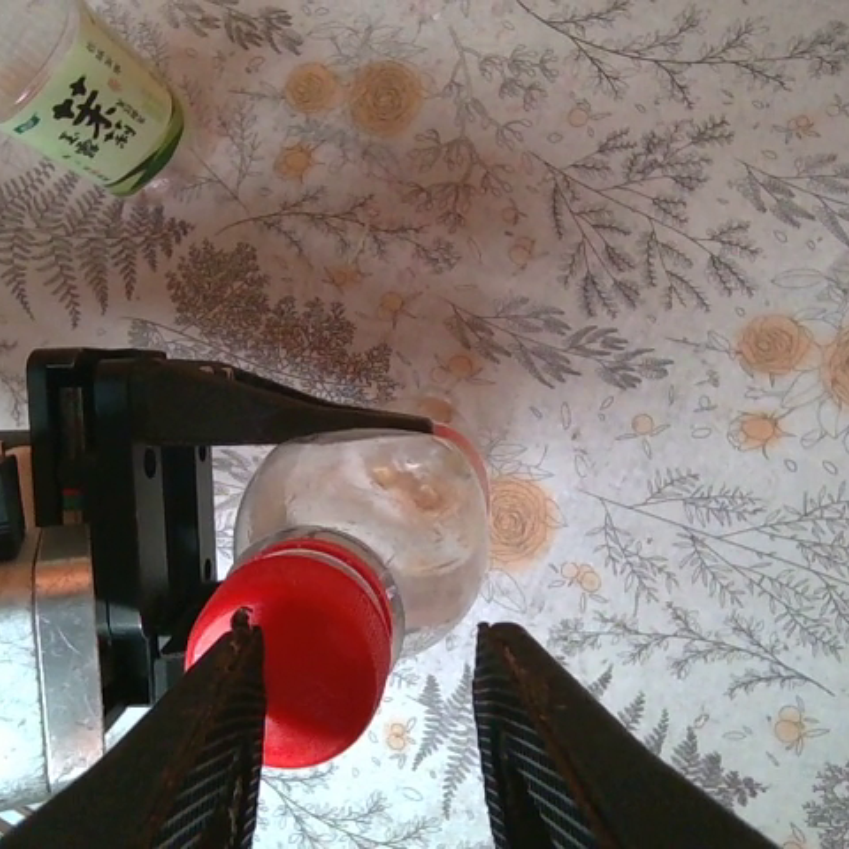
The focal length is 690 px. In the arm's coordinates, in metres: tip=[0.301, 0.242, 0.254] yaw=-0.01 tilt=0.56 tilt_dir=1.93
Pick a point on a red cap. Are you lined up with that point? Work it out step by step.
Red cap: at (296, 664)
Where the gripper would land: (380, 653)
Error right in the picture ≈ -0.012 m
Error up in the picture ≈ -0.001 m
Picture right, in the arm's axes = (cos(yaw), sin(yaw)) = (cos(-0.01), sin(-0.01)) = (1.000, -0.010)
Picture up, in the arm's axes = (-sin(yaw), cos(yaw)) = (0.010, 1.000)
Move = error right * picture right + error up * picture up = -0.012 * (1.000, -0.010) + (-0.001) * (0.010, 1.000) = (-0.012, -0.001) m
Goal = tip + move = (0.301, 0.242) + (-0.012, -0.001) = (0.289, 0.241) m
Distance to move = sqrt((-0.012)^2 + (-0.001)^2) = 0.012 m
Lined up (within 0.02 m)? 0.012 < 0.02, so yes
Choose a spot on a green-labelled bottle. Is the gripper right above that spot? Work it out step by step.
Green-labelled bottle: at (76, 91)
Where the gripper would land: (380, 653)
Error right in the picture ≈ -0.148 m
Error up in the picture ≈ 0.178 m
Picture right, in the arm's axes = (cos(yaw), sin(yaw)) = (cos(-0.01), sin(-0.01)) = (1.000, -0.010)
Picture up, in the arm's axes = (-sin(yaw), cos(yaw)) = (0.010, 1.000)
Move = error right * picture right + error up * picture up = -0.148 * (1.000, -0.010) + 0.178 * (0.010, 1.000) = (-0.146, 0.179) m
Goal = tip + move = (0.301, 0.242) + (-0.146, 0.179) = (0.155, 0.421) m
Distance to move = sqrt((-0.146)^2 + 0.179^2) = 0.231 m
Lined up (within 0.02 m)? 0.231 >= 0.02, so no
